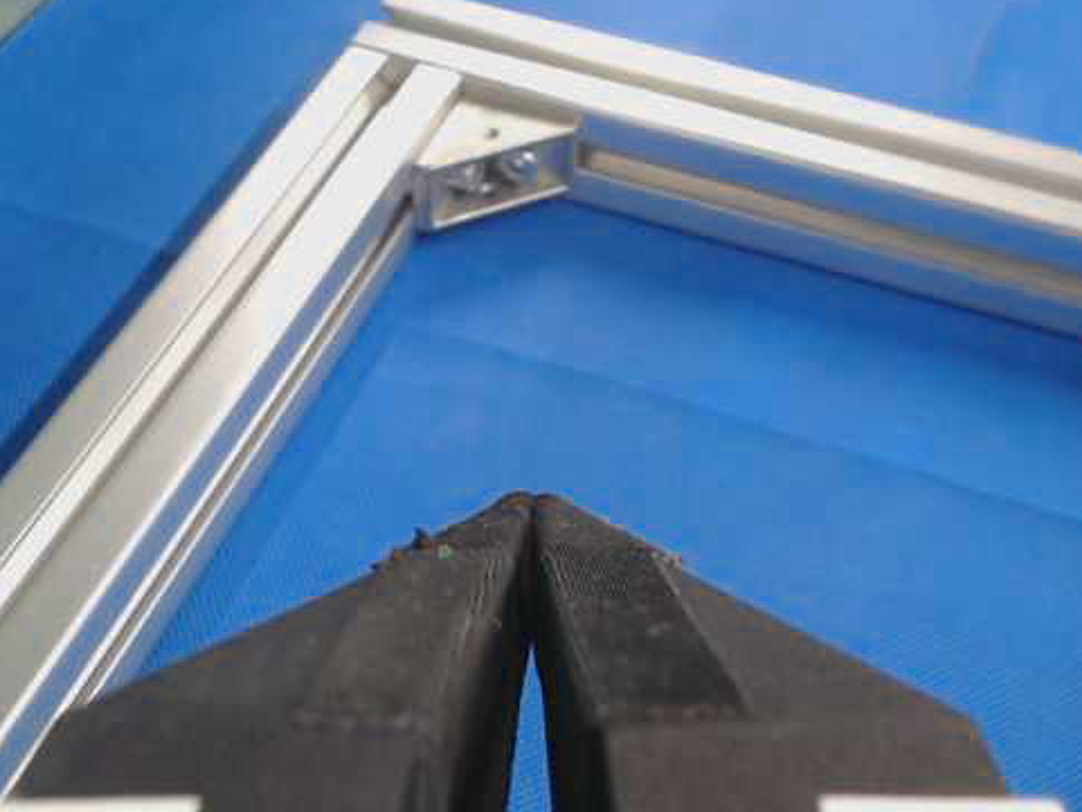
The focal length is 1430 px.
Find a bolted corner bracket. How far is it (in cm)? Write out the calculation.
Location: (496, 160)
Opposite edges: (494, 106), (494, 212)
Size in the image = 212 - 106 = 106 px
Real size ≈ 2.5 cm
Distance from the camera = focal length * real size / size in the image = 1430 * 2.5 / 106 = 33.7 cm
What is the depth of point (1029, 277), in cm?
32.3
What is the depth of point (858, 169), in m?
0.317
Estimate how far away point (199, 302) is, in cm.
28.2
